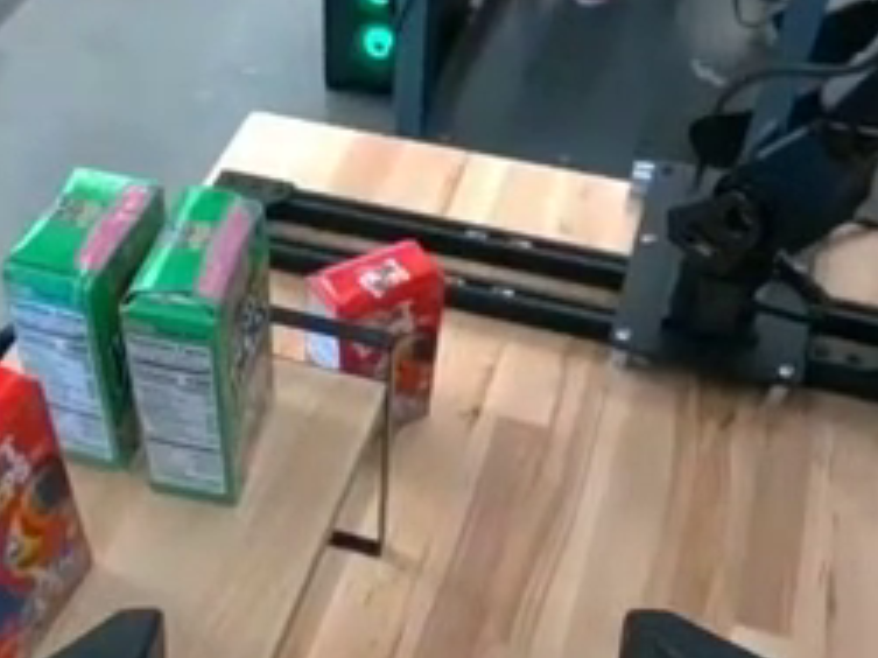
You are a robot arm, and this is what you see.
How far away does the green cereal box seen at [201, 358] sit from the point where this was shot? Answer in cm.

45.3 cm

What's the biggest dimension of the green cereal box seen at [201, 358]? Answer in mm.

136 mm

